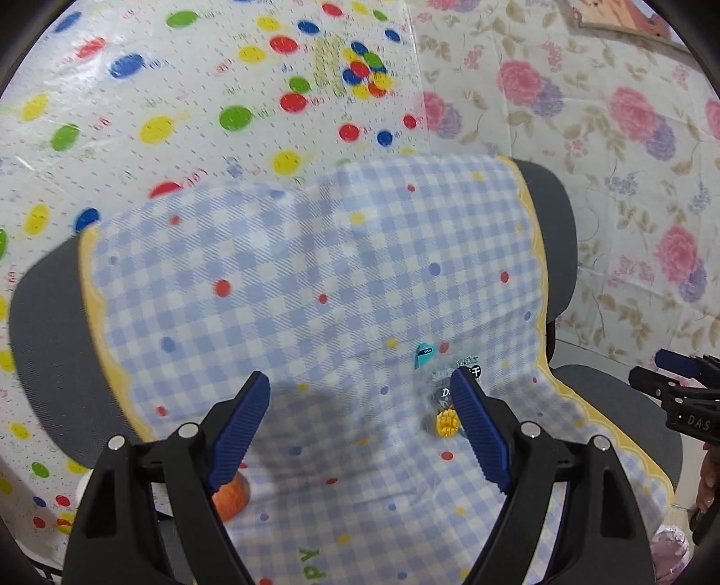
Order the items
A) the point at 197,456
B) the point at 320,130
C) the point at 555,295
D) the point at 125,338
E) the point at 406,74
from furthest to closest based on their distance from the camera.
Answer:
the point at 406,74 → the point at 320,130 → the point at 555,295 → the point at 125,338 → the point at 197,456

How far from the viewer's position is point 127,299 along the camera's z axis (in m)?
0.19

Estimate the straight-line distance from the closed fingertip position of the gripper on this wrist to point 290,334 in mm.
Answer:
131

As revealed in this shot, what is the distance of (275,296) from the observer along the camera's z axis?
23.6 cm

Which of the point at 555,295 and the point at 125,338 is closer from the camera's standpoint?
the point at 125,338

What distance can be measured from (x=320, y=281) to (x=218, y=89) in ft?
1.12

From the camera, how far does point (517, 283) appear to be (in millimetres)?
343

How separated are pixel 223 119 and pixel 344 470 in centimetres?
52.2

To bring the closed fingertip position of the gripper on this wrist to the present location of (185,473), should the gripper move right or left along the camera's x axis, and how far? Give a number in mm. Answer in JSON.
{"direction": "left", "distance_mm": 46}

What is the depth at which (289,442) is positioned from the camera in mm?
280

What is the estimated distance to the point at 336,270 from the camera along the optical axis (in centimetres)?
26.7

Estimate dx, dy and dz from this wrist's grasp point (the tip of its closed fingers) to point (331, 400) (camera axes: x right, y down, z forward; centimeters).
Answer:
(-3.0, 6.9, 15.3)

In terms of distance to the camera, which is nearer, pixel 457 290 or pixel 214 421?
pixel 214 421

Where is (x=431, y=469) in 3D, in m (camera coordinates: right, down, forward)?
(0.087, 0.200, 0.284)

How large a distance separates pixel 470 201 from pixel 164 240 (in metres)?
0.34

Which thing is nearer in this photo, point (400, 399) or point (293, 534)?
point (293, 534)

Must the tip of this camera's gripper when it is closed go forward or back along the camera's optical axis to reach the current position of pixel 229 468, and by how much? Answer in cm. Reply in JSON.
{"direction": "back", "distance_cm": 6.3}

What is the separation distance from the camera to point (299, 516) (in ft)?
0.80

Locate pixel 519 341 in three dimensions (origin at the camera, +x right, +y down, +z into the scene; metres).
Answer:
(0.246, 0.059, 0.375)

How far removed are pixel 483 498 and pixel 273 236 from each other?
34.9 centimetres

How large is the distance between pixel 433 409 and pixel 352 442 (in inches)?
4.78

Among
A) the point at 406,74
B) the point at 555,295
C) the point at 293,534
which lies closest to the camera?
the point at 293,534

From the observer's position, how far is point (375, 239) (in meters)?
0.28

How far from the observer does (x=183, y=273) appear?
20.9cm

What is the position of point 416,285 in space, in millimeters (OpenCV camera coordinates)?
(61, -19, 295)

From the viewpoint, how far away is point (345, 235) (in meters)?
0.27

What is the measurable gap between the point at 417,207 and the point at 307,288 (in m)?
0.15
